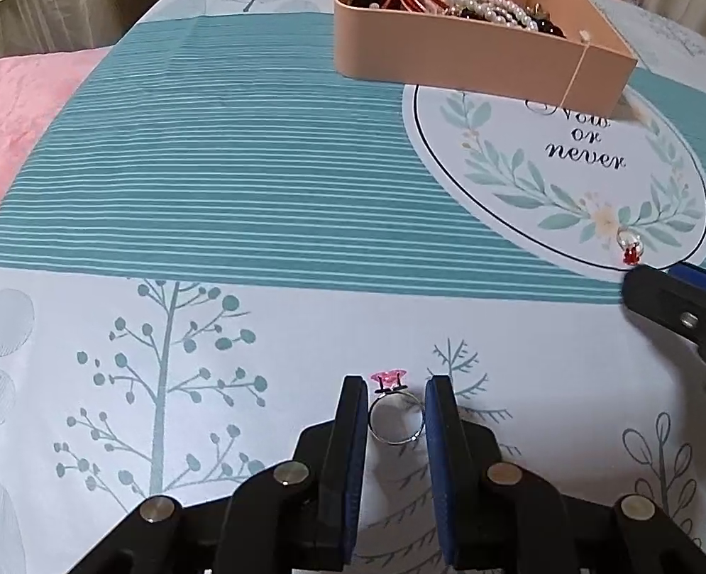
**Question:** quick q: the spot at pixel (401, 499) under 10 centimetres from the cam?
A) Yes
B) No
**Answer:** B)

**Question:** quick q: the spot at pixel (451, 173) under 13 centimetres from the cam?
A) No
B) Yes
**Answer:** A)

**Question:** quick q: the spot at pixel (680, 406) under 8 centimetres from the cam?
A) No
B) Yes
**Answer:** A)

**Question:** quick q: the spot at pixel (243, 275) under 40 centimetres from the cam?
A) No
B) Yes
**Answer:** B)

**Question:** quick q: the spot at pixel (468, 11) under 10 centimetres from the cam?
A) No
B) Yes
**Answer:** A)

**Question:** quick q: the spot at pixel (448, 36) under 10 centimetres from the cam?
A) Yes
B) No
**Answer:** B)

